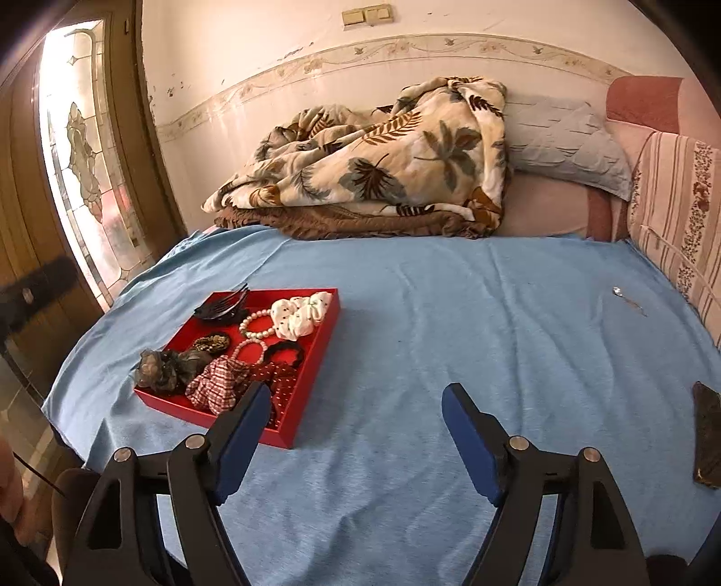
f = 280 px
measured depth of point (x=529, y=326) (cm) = 32.2
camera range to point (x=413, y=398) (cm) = 27.3
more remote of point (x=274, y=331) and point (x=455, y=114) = point (x=455, y=114)
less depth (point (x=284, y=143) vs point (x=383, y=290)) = point (x=383, y=290)
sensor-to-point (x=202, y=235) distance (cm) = 83.0
